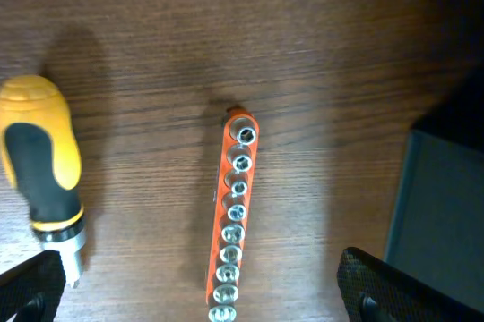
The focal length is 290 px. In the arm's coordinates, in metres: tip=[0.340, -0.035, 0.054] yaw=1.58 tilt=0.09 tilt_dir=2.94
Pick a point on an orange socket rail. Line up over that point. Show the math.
Orange socket rail: pixel (235, 178)
Where the gripper would land: (199, 182)
Offset right in the image ≈ 0.016 m
Offset up in the image ≈ 0.010 m
Image right, in the arm's axes = (cos(yaw), sin(yaw)) = (cos(1.58), sin(1.58)) = (-0.009, 1.000)
Image up, in the arm's axes = (-sin(yaw), cos(yaw)) = (-1.000, -0.009)
Move = offset right · image right + offset up · image up = 0.016 · (-0.009, 1.000) + 0.010 · (-1.000, -0.009) = (-0.010, 0.016) m
Target = tip + move = (0.340, -0.035) + (-0.010, 0.016) = (0.330, -0.019) m
Length of the move = √((-0.010)² + 0.016²) = 0.019 m
Lined up to begin with (within 0.02 m)? 0.019 < 0.02, so yes
